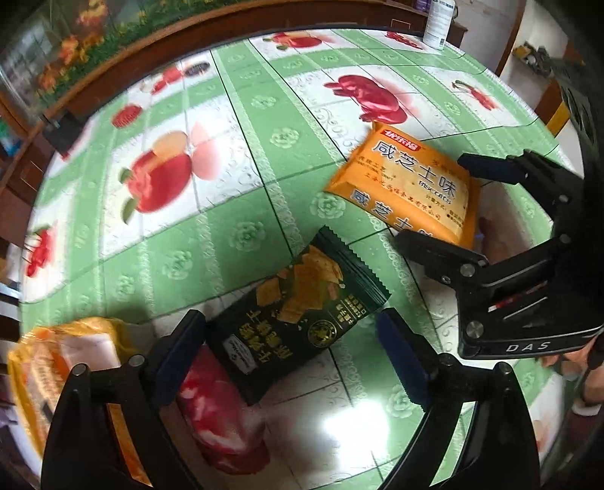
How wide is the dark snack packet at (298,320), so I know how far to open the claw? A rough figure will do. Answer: 4 cm
